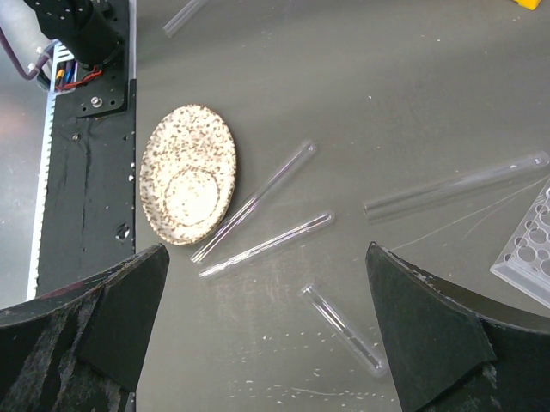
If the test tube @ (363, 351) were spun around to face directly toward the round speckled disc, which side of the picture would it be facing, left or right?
left
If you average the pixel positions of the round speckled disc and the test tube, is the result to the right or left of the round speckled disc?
right
